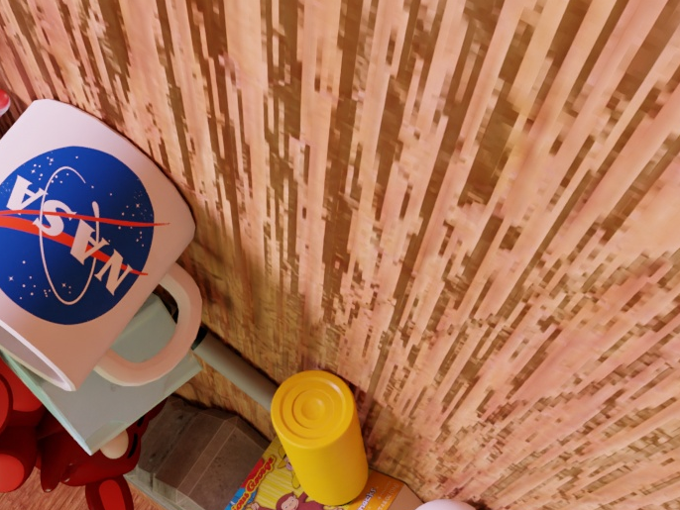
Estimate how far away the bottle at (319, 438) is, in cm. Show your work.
Opposite edges: (305, 370), (333, 505)
Actual span ~ 7.9 cm
Span in pixels = sqrt((333 - 305)**2 + (505 - 370)**2) = 138 px
Focal length ~ 910 px
Distance = focal length * actual span / span in pixels = 910 * 7.9 / 138 = 52.1 cm
